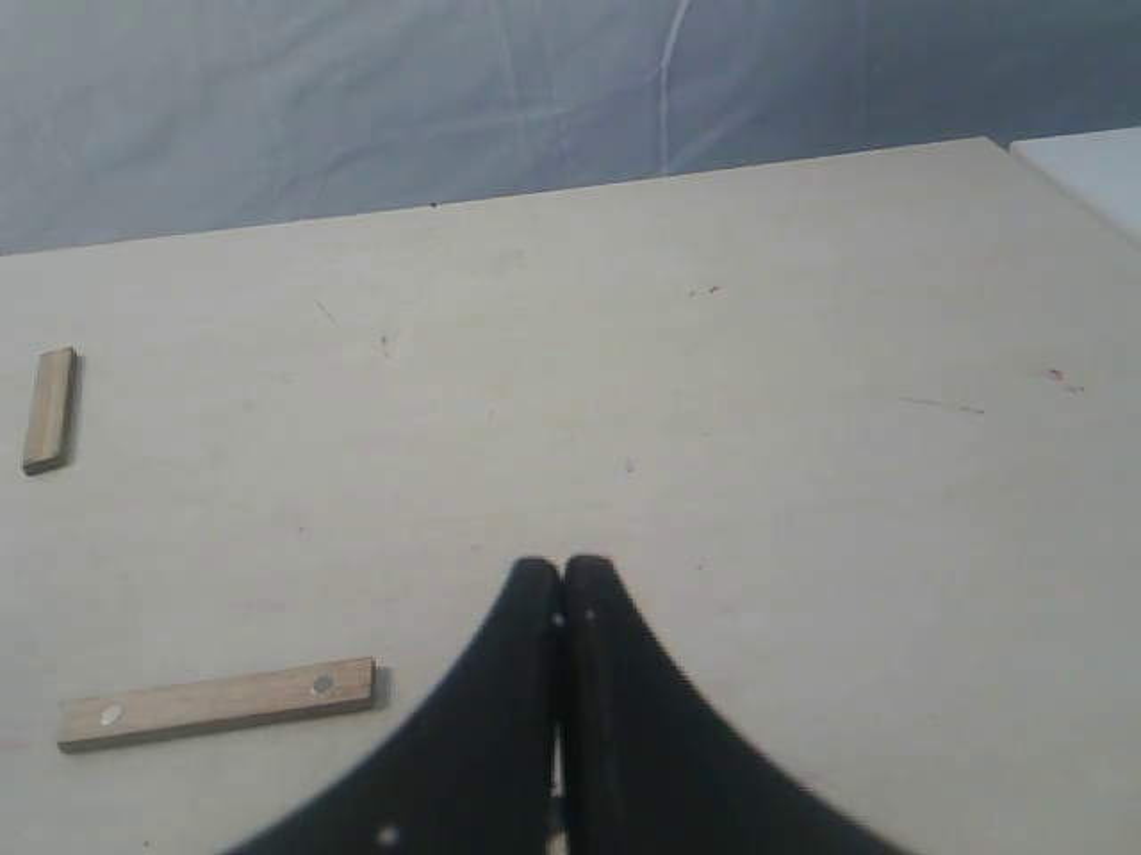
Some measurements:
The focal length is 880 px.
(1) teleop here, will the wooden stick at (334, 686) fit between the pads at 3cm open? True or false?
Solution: true
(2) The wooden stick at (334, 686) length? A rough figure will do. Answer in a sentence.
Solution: It comes to about 11cm.
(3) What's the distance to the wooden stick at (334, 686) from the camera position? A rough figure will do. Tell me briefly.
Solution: About 32cm.
